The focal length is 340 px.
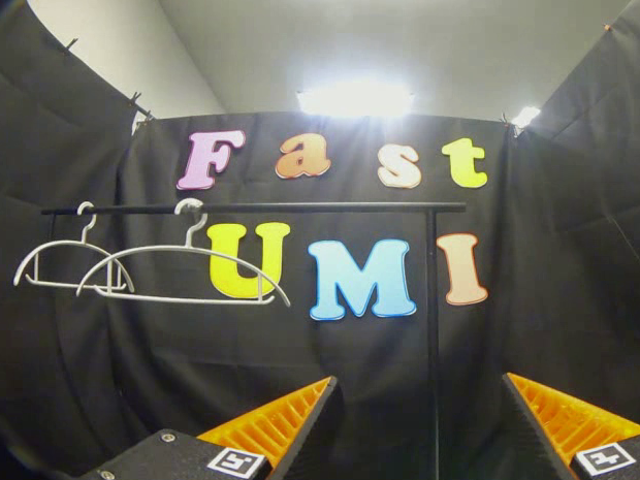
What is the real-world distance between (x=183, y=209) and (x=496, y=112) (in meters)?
3.23

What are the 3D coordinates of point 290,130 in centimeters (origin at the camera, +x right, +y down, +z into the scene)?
(-15.2, -53.4, 138.9)

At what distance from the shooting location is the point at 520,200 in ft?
3.52

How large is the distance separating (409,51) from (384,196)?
1716 millimetres

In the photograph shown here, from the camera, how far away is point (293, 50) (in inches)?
87.20

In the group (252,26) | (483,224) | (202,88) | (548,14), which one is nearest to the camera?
(483,224)

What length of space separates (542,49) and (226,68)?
2.60 m

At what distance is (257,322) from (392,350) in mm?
461

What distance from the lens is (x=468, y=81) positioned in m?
2.33

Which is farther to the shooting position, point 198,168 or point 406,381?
point 198,168

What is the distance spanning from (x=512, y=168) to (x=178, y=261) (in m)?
1.41

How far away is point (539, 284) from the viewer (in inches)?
34.26

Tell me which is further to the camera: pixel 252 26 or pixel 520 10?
pixel 252 26

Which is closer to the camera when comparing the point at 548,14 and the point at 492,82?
the point at 548,14

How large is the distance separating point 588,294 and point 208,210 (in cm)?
86.1

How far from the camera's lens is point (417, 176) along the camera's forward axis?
4.050 ft

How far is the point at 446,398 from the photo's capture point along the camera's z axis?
958 millimetres

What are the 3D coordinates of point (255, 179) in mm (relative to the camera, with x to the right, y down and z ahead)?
(-272, -272, 1316)

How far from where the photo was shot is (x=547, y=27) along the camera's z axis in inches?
56.09

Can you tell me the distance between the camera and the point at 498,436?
3.033 ft

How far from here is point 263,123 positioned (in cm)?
141.5

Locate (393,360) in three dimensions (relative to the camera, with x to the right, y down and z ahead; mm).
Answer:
(217, 447, 993)

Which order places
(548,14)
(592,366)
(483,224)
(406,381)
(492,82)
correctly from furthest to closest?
(492,82) > (548,14) > (483,224) > (406,381) > (592,366)
